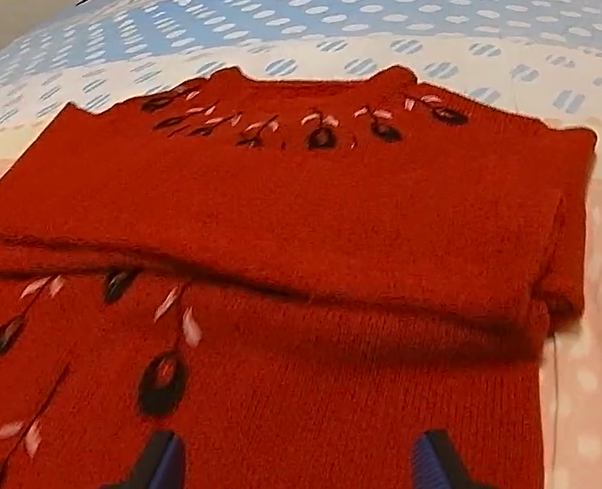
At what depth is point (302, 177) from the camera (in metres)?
0.280

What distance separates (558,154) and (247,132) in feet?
0.663

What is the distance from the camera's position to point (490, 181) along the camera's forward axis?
25.9cm

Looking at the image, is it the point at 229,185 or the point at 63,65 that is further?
the point at 63,65

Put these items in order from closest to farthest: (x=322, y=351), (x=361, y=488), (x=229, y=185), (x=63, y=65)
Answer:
(x=361, y=488)
(x=322, y=351)
(x=229, y=185)
(x=63, y=65)

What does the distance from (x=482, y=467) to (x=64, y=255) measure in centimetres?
22.3

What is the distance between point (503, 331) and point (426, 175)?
0.406 feet

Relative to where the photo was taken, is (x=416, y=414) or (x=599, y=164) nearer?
(x=416, y=414)

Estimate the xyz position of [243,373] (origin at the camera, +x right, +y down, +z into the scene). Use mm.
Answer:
(-21, 48, 183)

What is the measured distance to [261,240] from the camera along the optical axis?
22.3 centimetres

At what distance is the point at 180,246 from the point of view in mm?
222

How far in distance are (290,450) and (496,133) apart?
247mm

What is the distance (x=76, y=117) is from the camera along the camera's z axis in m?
0.406

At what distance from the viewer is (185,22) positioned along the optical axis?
2.285ft

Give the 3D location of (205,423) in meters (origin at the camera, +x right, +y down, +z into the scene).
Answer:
(-0.034, 0.063, 0.169)

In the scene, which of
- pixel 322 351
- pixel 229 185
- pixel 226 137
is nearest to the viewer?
pixel 322 351

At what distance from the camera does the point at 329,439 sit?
0.520ft

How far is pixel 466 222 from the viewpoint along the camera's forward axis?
22.3 centimetres

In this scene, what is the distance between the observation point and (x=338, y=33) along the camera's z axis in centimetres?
52.3

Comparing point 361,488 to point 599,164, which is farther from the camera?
point 599,164

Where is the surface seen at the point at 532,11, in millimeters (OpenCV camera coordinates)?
(290, -306, 548)

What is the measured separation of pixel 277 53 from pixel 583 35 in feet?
1.129

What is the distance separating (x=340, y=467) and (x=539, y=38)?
0.489 metres
